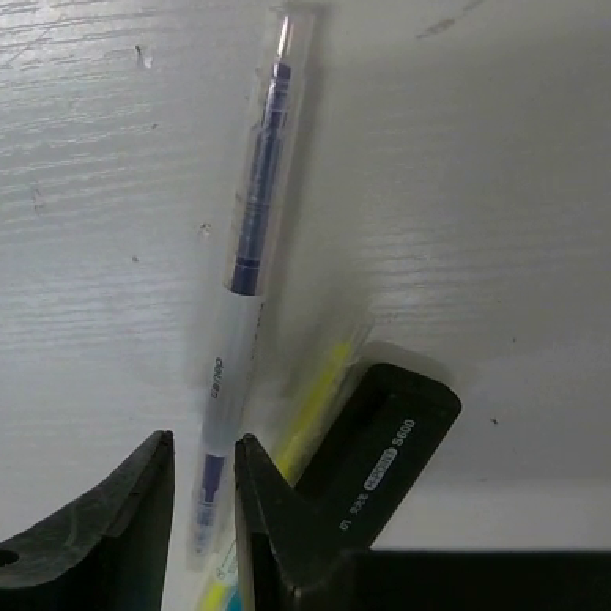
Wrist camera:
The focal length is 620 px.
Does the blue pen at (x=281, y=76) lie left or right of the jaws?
right
